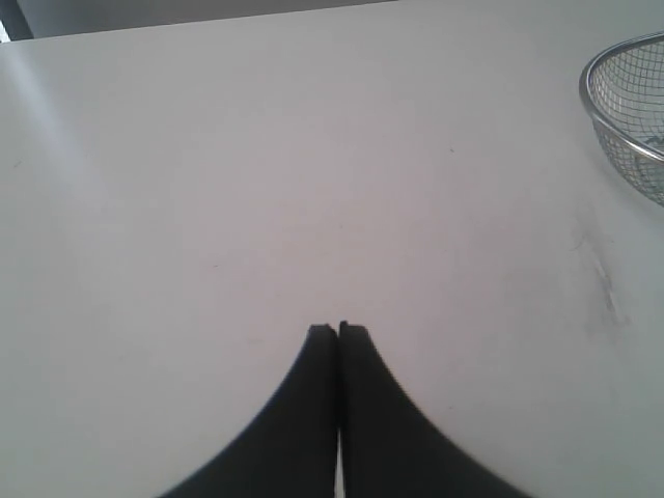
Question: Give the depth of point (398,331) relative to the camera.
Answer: approximately 284 millimeters

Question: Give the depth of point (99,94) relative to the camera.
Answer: approximately 537 millimeters

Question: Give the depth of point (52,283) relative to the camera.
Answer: approximately 331 millimeters

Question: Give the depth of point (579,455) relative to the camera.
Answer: approximately 229 millimeters

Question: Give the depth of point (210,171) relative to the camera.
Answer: approximately 416 millimeters

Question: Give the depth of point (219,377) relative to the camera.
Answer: approximately 271 millimeters

